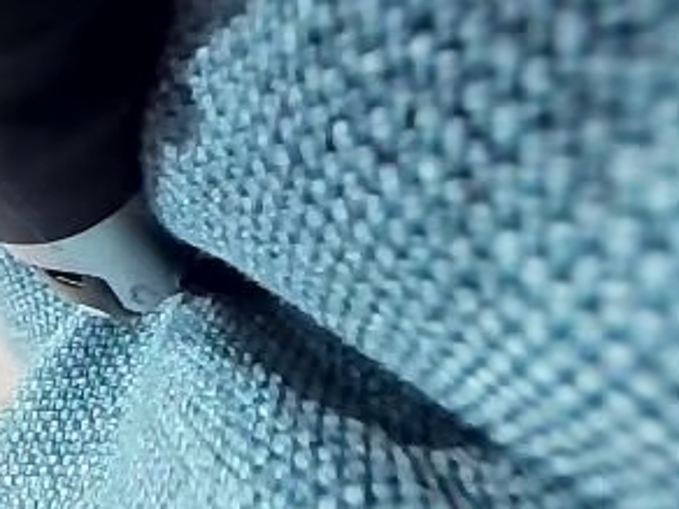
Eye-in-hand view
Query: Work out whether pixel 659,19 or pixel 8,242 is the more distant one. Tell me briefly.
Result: Between pixel 659,19 and pixel 8,242, the greater distance from the camera belongs to pixel 8,242.
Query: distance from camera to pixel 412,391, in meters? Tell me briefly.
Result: From the lens, pixel 412,391 is about 0.07 metres away.
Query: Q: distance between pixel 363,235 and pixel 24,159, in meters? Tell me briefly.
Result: The distance separating pixel 363,235 and pixel 24,159 is roughly 0.03 metres.
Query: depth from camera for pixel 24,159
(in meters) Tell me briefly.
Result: From the lens, pixel 24,159 is about 0.06 metres away.
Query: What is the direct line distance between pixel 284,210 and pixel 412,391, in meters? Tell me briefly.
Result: Between pixel 284,210 and pixel 412,391, the distance is 0.02 metres.
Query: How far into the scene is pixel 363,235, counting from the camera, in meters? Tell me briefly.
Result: The camera sees pixel 363,235 at a depth of 0.06 metres.
